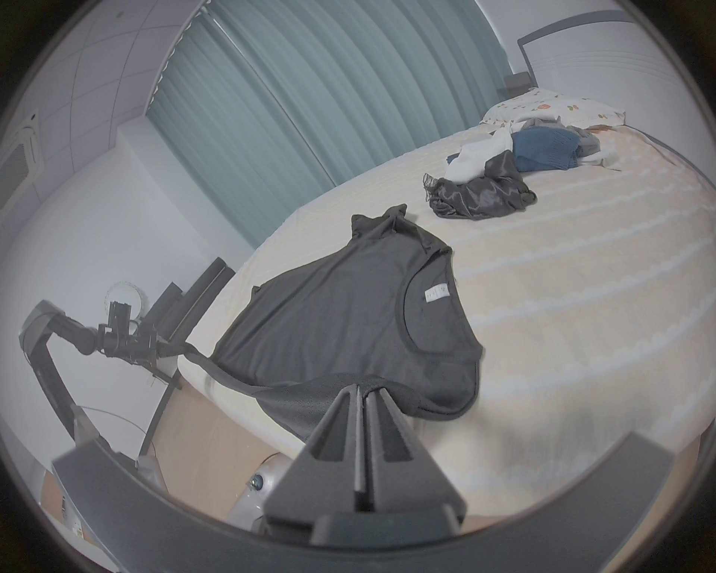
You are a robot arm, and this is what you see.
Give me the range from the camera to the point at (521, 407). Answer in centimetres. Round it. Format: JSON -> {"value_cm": 11}
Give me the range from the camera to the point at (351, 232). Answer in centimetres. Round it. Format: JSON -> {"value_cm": 55}
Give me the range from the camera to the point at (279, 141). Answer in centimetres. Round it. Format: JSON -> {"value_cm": 141}
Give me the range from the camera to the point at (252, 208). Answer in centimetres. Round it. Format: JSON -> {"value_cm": 206}
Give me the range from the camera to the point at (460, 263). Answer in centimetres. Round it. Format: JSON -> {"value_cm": 26}
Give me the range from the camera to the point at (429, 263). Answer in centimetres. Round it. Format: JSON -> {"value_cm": 29}
